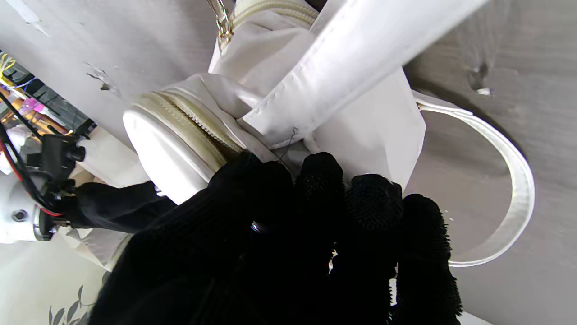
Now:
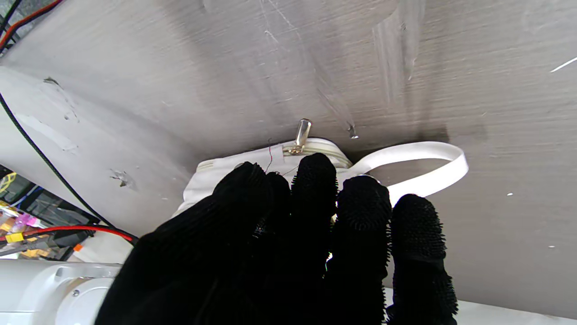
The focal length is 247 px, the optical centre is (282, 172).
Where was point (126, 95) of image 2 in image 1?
out of view
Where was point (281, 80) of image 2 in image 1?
out of view
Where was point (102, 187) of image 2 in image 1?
[86, 85]
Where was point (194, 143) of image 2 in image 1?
[183, 45]
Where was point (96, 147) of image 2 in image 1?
[61, 26]
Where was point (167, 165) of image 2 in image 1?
[150, 73]
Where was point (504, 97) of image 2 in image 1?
out of view
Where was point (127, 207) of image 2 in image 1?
[118, 116]
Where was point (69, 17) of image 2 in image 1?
out of view
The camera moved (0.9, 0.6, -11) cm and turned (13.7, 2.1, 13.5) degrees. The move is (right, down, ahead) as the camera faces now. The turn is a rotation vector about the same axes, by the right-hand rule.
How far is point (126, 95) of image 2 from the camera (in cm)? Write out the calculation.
Same point in image 1: out of view, so can't triangulate
Depth ≈ 29.0 cm
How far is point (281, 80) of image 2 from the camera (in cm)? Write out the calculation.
Same point in image 1: out of view, so can't triangulate
Depth ≈ 21.2 cm
